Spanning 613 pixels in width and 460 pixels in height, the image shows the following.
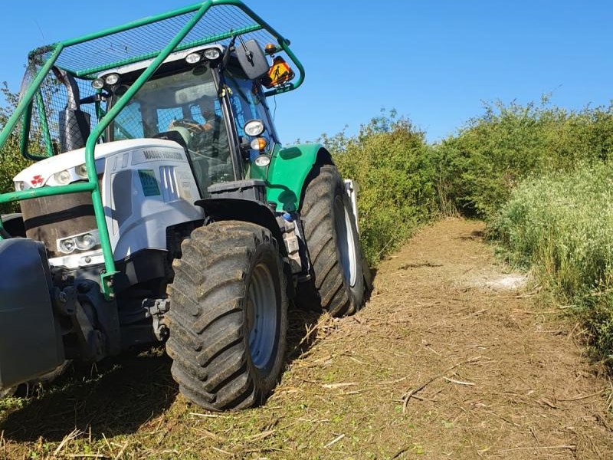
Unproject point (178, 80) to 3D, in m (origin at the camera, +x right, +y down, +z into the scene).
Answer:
(-0.99, -1.15, 4.11)

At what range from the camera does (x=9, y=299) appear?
2154mm

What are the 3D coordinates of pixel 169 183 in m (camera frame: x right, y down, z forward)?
(-0.89, -0.30, 3.48)

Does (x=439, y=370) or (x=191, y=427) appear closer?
(x=191, y=427)

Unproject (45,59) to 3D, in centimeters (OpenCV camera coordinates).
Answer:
(-178, -116, 364)

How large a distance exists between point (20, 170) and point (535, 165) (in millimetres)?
7221

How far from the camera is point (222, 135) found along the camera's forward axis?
4.03m

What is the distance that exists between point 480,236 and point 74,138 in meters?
6.93

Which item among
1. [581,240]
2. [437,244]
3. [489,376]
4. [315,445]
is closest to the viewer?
[315,445]

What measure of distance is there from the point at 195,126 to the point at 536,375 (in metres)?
2.92

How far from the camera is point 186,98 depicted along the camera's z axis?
4.08 m

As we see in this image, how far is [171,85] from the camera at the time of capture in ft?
13.5

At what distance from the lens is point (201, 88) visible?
160 inches

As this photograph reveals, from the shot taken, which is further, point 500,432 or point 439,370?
point 439,370

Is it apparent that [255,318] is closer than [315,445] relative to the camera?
No

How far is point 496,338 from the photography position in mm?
3967

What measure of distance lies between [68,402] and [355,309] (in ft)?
8.00

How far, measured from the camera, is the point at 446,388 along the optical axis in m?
3.20

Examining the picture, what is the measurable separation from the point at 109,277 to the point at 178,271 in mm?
343

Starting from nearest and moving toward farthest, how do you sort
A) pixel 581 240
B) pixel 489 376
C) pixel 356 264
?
1. pixel 489 376
2. pixel 581 240
3. pixel 356 264

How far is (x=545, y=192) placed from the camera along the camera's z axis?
251 inches

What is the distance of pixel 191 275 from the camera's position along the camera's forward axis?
2754 millimetres

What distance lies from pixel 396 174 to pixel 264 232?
7791mm
